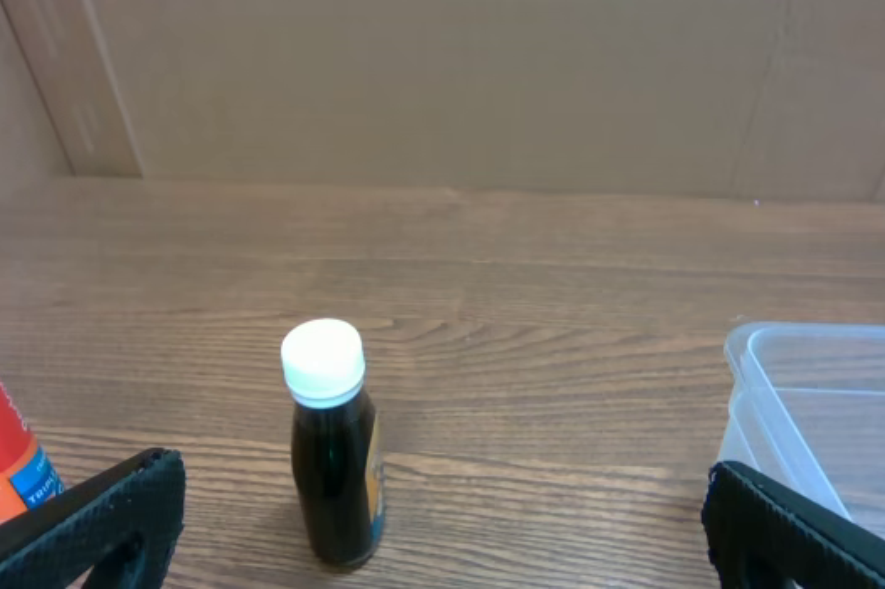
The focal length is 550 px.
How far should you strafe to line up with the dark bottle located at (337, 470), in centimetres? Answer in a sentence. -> The TCP must translate sideways to align with the dark bottle located at (337, 470), by 4.0 cm left.
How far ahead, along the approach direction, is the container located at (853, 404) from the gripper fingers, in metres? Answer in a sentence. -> To be level with the container located at (853, 404), the gripper must still advance 0.121 m.
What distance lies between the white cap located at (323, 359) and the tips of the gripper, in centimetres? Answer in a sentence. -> From the fingertips, the distance to the white cap located at (323, 359) comes to 11.0 cm.
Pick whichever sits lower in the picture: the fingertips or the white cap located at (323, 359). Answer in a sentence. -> The fingertips are lower in the picture.
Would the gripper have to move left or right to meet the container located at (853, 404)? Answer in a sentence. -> Relative to the end effector, the container located at (853, 404) falls on the right.
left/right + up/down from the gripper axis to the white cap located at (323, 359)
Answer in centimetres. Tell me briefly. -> Shift 4.2 cm left and 3.8 cm down.
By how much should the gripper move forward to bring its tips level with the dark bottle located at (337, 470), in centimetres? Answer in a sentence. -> The dark bottle located at (337, 470) lies ahead of the gripper tips, along the gripper axis, by 8.5 cm.
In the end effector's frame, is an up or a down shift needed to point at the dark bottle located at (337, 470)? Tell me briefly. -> Go down.
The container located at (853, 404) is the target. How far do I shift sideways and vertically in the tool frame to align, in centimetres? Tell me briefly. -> Move 18.1 cm right and 7.9 cm down.
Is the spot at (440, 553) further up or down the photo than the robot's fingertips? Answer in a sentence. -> In the photo, the spot at (440, 553) appears further down.
